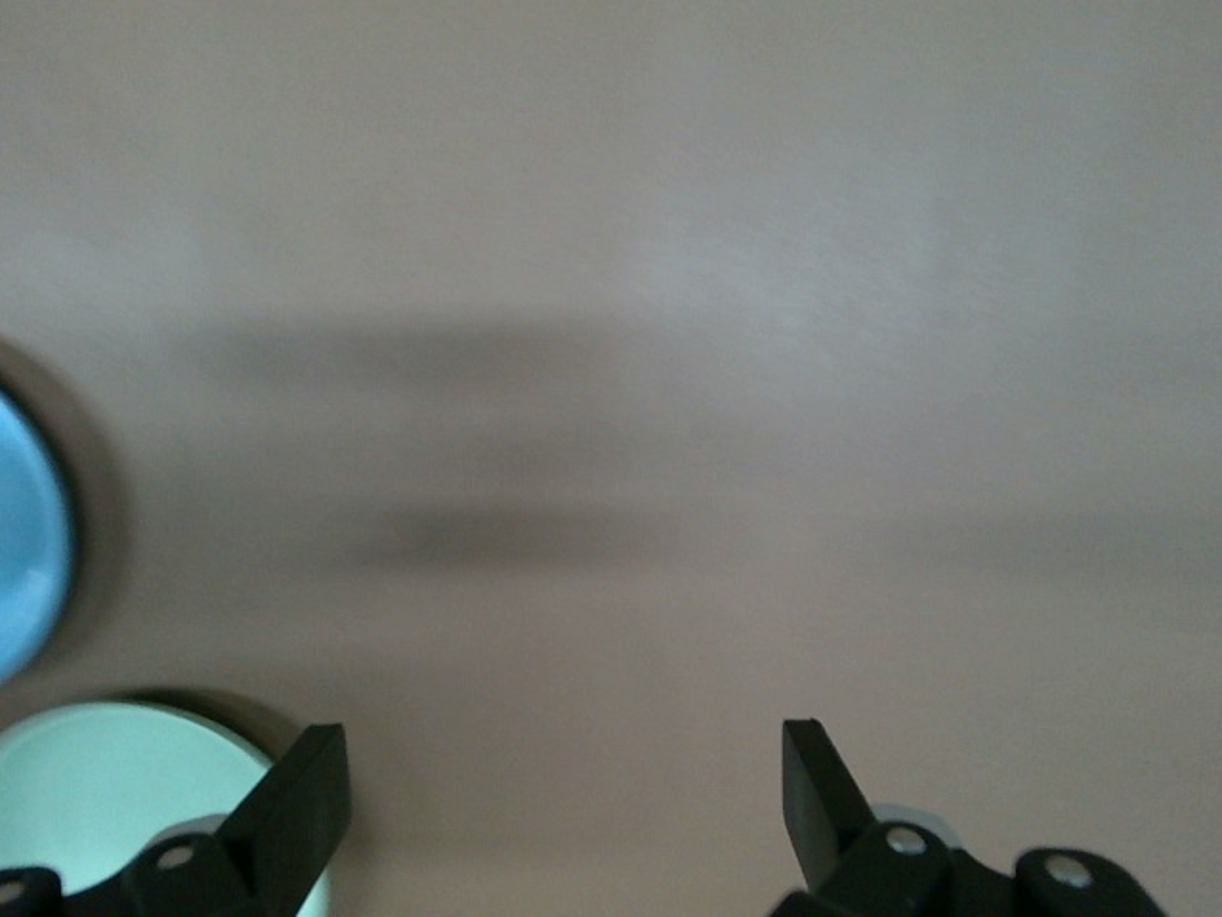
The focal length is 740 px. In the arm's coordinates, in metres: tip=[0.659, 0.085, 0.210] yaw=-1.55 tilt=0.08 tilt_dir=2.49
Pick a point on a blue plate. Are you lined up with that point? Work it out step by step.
Blue plate: pixel (23, 535)
Spot straight below the gripper: (611, 504)
Gap right in the image: about -0.300 m
Gap up in the image: about -0.013 m
Image right, in the arm's axes = (cos(yaw), sin(yaw)) = (cos(-1.55), sin(-1.55)) = (0.021, -1.000)
Image up, in the arm's axes = (-sin(yaw), cos(yaw)) = (1.000, 0.021)
Move = gap right * image right + gap up * image up = -0.300 * (0.021, -1.000) + (-0.013) * (1.000, 0.021) = (-0.019, 0.300) m
Target = tip + move = (0.659, 0.085) + (-0.019, 0.300) = (0.640, 0.385) m
Distance to move = sqrt((-0.019)^2 + 0.300^2) = 0.301 m
Lined up (within 0.02 m)? 0.301 >= 0.02, so no
